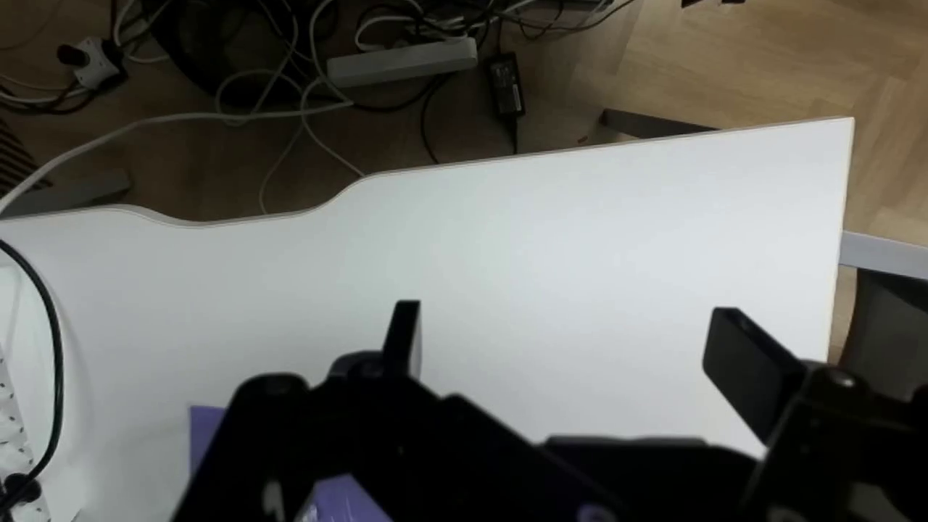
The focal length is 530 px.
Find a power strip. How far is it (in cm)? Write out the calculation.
Position in the image: (433, 59)
Edges: (328, 74), (477, 52)
Size in the image = √((477 − 328)² + (74 − 52)²) = 151 px
Physical size ≈ 36.0 cm
Distance = focal length × physical size / size in the image = 530 × 36.0 / 151 = 126.4 cm
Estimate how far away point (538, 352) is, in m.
0.587
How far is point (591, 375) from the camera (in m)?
0.598
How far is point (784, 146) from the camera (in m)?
0.524
